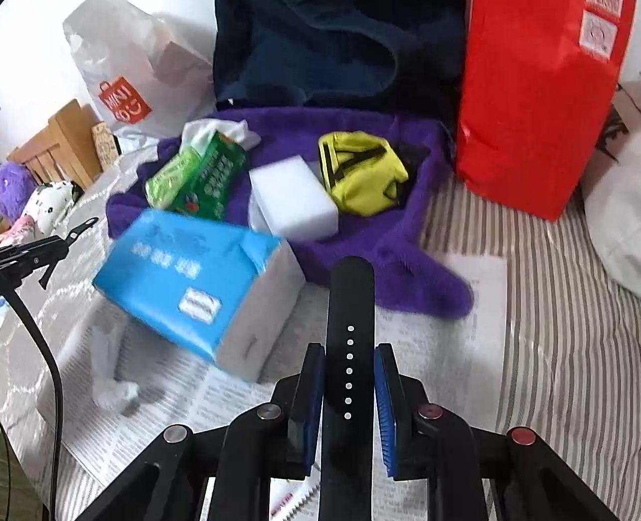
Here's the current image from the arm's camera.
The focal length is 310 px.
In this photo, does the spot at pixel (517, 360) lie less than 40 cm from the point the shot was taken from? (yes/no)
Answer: yes
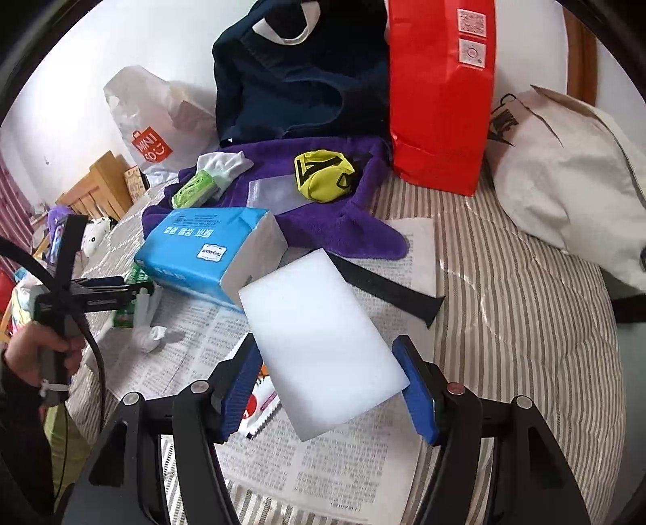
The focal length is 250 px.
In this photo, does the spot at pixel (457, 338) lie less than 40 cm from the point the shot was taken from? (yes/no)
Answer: yes
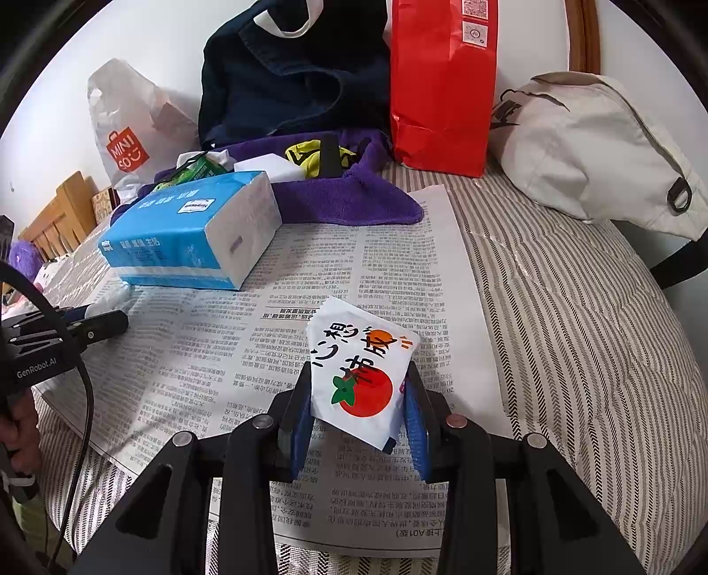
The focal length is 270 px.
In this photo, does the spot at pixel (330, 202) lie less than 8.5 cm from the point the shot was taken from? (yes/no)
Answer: no
